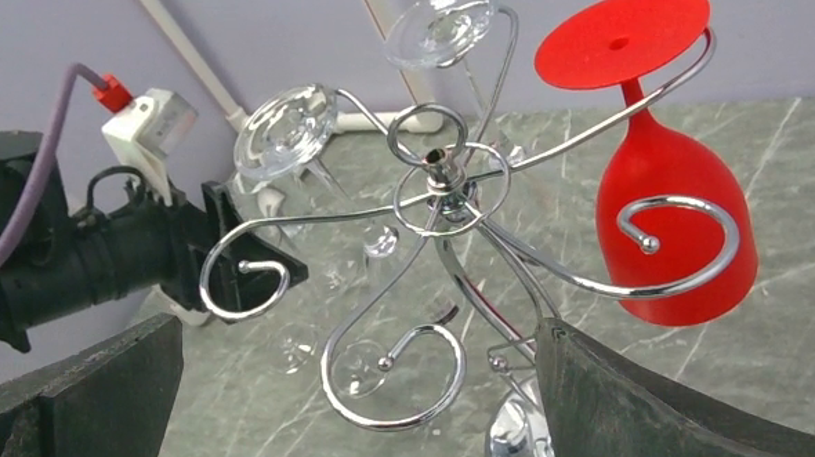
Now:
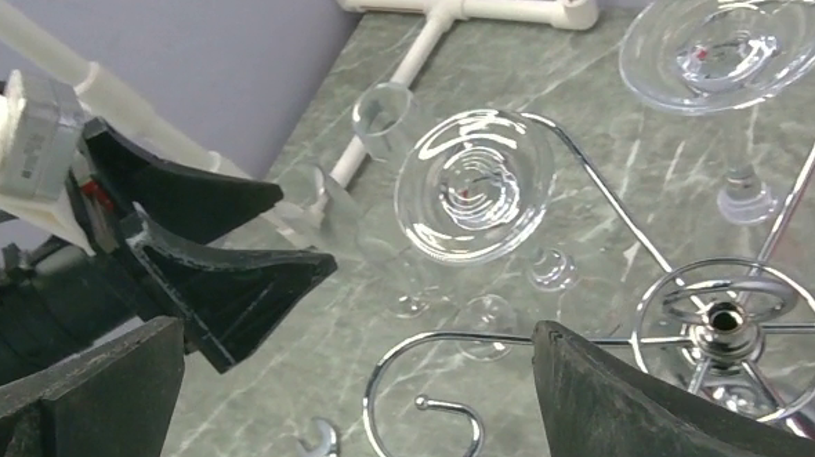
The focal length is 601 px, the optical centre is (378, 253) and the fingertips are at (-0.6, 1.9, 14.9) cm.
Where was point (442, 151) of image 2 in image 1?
[269, 116]
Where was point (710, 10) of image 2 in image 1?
[432, 12]
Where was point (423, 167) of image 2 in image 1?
[260, 130]
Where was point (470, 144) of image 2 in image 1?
[289, 108]
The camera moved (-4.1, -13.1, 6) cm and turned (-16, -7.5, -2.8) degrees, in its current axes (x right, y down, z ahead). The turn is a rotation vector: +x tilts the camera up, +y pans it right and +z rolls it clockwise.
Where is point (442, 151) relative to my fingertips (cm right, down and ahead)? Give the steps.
Match in image 1: (269, 116)
Lens distortion: small
Without the rotation = (269, 116) rotated by (16, 7.5, 2.8) degrees = (353, -78)
Shift in y = -78 - 151 = -229 px
Pixels from centre = -78 - 253 = -331 px
Depth = (focal length * move down - pixels from centre * move ahead) / shift = (601 * (-13.1) - (-331) * 6) / (-229) = (-7873.1 - (-1986)) / (-229) = -5887.1 / (-229) = 25.7 cm
Right of the camera = (x - centre x) * depth / focal length = (442 - 378) * 25.7 / 601 = 2.7 cm
Down from the camera = (y - centre y) * depth / focal length = (151 - 253) * 25.7 / 601 = -4.4 cm
Offset = (right, down, depth) - fingertips = (2.7, -4.4, 25.7) - (-0.6, 1.9, 14.9) = (3.3, -6.3, 10.8) cm
Between the fingers? no
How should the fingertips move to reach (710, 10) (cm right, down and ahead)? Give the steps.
Match in image 1: (432, 12)
Lens distortion: small
Without the rotation = (432, 12) rotated by (16, 7.5, 2.8) degrees = (549, -218)
Shift in y = -218 - 10 = -228 px
Pixels from centre = -218 - 253 = -471 px
Depth = (focal length * move down - pixels from centre * move ahead) / shift = (601 * (-13.1) - (-471) * 6) / (-228) = (-7873.1 - (-2826)) / (-228) = -5047.1 / (-228) = 22.1 cm
Right of the camera ≈ 12.4 cm
Down from the camera ≈ -9.1 cm
Offset = (right, down, depth) - fingertips = (12.4, -9.1, 22.1) - (-0.6, 1.9, 14.9) = (13.0, -11.0, 7.2) cm
Between the fingers? no
